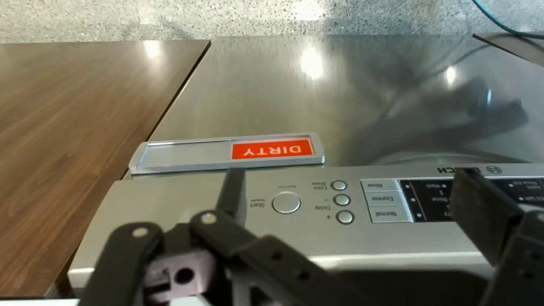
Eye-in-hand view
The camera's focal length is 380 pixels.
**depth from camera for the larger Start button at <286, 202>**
285 millimeters

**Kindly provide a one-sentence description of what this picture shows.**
A black robotic gripper is positioned over a silver appliance control panel with round buttons, beside a sign reading DIRTY and a brown wood-look surface.

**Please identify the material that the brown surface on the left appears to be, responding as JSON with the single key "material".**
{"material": "wood"}

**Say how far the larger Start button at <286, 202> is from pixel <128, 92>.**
382 millimeters

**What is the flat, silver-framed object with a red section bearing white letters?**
A sign reading DIRTY

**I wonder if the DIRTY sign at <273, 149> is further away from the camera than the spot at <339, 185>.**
yes

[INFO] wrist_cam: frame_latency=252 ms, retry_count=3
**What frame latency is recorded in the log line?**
252 ms

